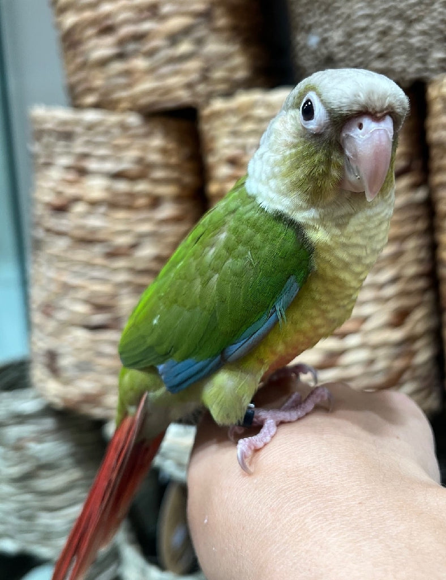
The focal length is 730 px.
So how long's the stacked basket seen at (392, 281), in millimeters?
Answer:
around 200 millimeters
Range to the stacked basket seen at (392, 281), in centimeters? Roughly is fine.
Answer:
around 39 centimeters
